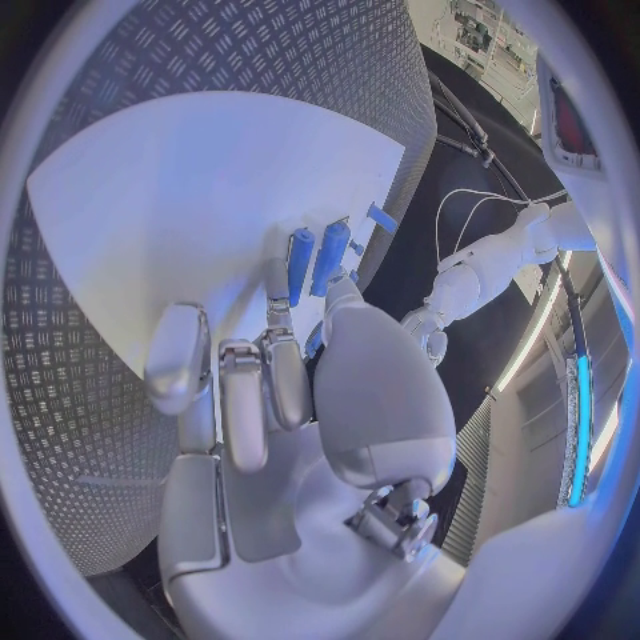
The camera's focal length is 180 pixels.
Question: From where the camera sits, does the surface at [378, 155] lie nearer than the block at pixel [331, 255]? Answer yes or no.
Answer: No

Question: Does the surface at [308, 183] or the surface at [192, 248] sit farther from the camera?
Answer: The surface at [308, 183]

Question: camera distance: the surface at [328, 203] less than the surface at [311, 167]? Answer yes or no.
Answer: No

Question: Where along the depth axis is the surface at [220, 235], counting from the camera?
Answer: Roughly 8.3 centimeters

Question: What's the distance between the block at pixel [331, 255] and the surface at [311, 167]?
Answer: Roughly 6.0 centimeters

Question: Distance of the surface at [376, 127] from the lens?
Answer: Roughly 13.8 centimeters

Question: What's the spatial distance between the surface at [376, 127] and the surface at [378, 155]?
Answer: Roughly 3.5 centimeters

